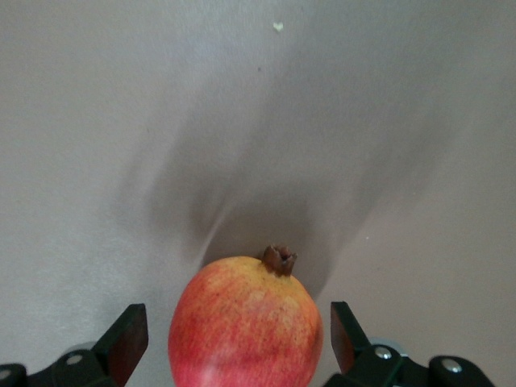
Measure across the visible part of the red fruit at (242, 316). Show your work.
Actual size: about 7.3 cm
Edge pixels: (173, 316), (319, 316)
Apparent size = 319 - 173 = 146 px
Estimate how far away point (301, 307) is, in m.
0.150
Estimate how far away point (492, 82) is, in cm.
19.1
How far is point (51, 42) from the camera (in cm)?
15.8
